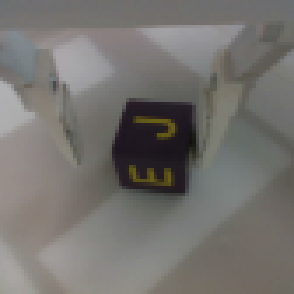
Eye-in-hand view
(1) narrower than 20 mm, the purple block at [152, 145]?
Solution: No.
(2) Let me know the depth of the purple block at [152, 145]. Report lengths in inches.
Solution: 7.1 in.
